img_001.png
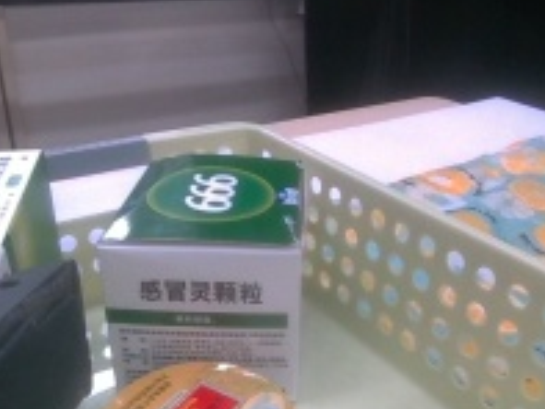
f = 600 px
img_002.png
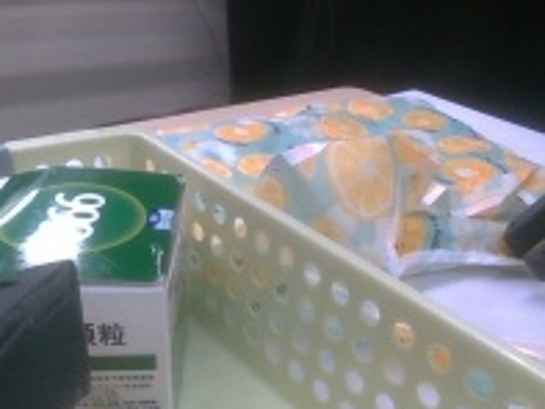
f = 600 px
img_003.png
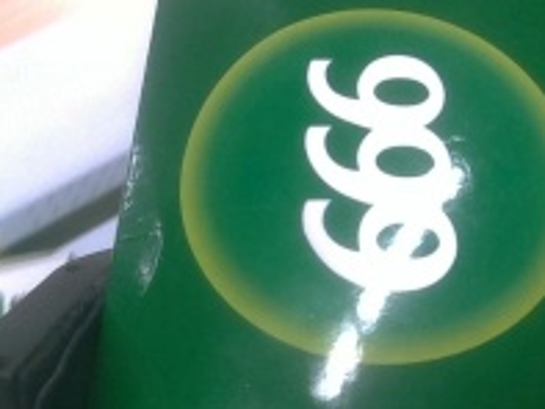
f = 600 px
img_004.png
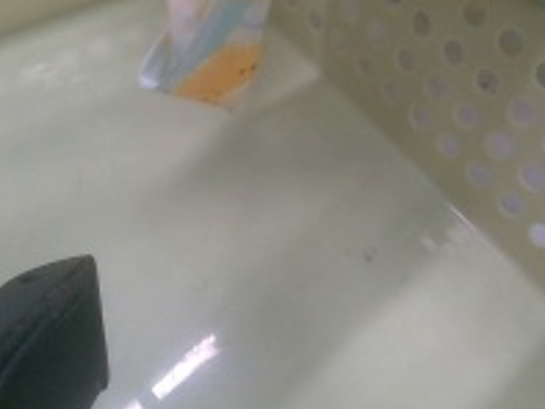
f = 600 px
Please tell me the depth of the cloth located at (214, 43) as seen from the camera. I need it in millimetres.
164 mm
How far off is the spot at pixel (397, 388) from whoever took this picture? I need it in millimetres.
185 mm
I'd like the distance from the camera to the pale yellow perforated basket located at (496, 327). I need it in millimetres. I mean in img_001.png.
221 mm
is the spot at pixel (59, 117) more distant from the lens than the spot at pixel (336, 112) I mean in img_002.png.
yes
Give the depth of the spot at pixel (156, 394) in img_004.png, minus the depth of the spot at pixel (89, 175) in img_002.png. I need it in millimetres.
-90 mm
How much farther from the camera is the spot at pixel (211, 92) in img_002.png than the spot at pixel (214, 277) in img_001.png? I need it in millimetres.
1789 mm
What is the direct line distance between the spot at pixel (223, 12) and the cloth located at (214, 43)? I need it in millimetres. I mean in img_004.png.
9 mm
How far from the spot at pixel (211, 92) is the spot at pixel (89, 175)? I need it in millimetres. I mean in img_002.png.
1790 mm
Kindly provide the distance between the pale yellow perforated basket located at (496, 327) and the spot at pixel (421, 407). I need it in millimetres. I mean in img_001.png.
55 mm
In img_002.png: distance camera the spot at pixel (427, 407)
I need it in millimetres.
195 mm
